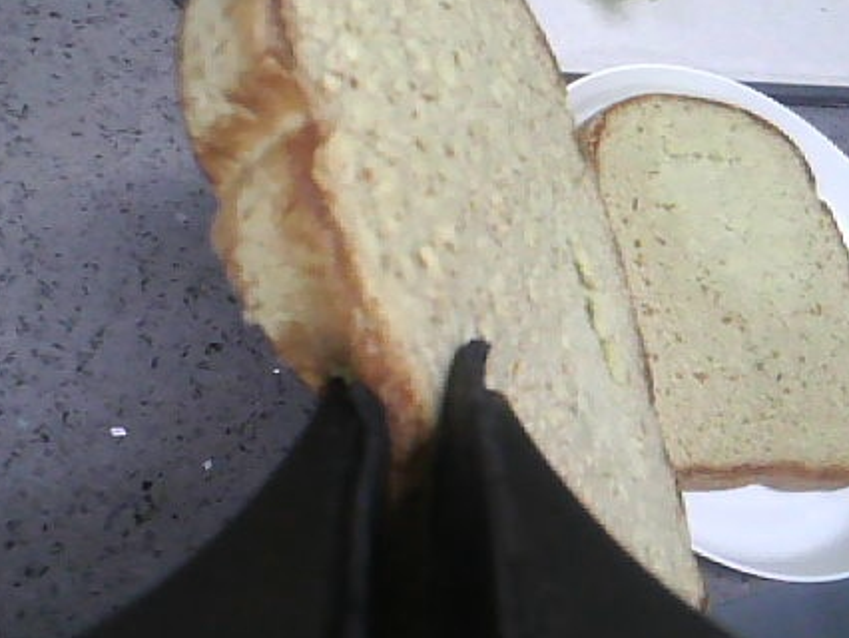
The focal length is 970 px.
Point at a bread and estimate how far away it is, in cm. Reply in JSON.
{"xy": [774, 393], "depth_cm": 31.3}
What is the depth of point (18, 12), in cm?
29.7
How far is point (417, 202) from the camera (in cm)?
12.9
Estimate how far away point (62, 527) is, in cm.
23.9
